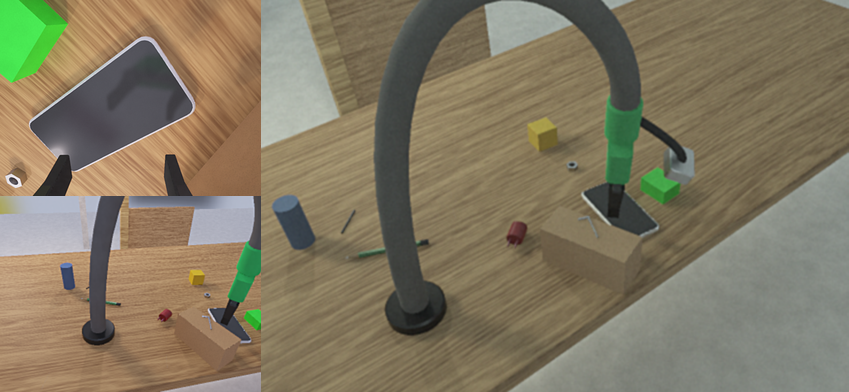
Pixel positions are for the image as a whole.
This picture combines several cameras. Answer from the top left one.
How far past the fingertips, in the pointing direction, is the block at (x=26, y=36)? 3.0 centimetres forward.
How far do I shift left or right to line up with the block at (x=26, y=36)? From here, 6.1 centimetres to the left.
